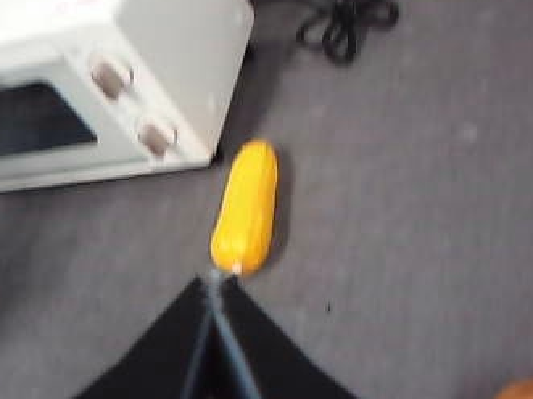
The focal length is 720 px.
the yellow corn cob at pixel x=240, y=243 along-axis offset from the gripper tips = 37.7 cm.
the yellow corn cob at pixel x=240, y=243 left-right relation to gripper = Right.
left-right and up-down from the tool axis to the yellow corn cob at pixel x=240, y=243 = 1.8 cm right and 19.3 cm down.
